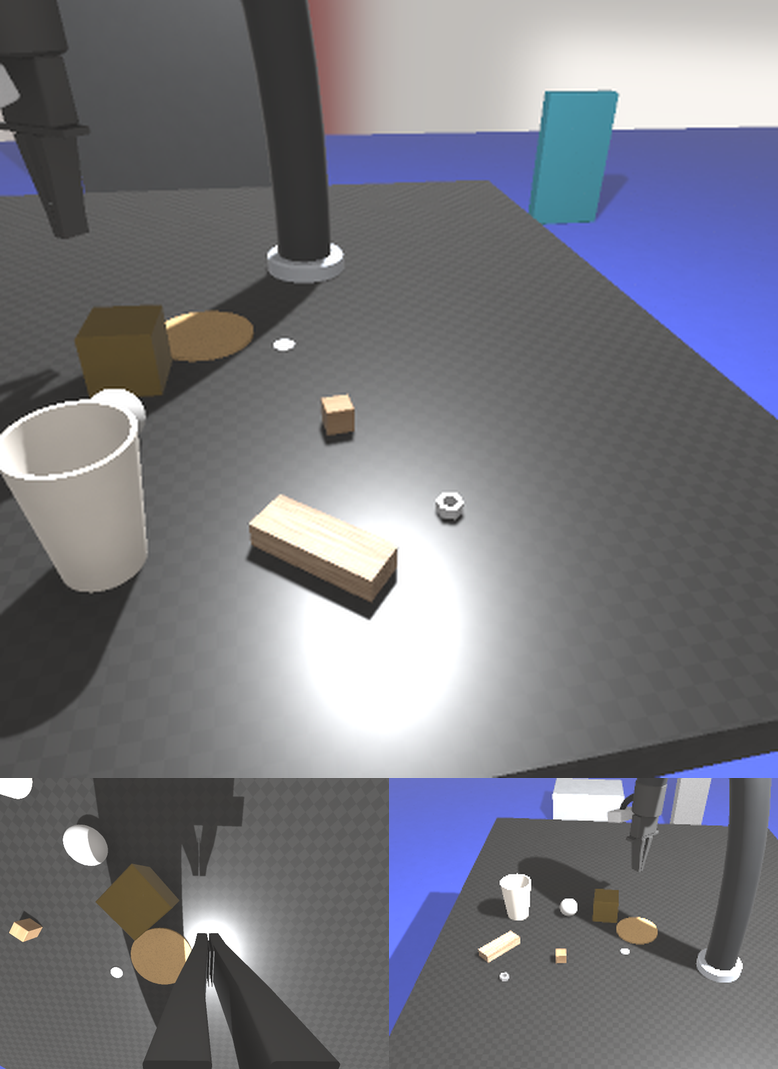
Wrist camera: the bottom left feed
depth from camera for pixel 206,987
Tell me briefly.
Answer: The range from the camera to pixel 206,987 is 254 millimeters.
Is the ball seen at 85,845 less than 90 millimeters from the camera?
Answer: No.
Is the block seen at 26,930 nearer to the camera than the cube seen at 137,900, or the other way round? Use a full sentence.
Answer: Of the cube seen at 137,900 and the block seen at 26,930, the one in front from the camera's view is the cube.
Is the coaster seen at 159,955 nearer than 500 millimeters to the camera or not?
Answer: Yes.
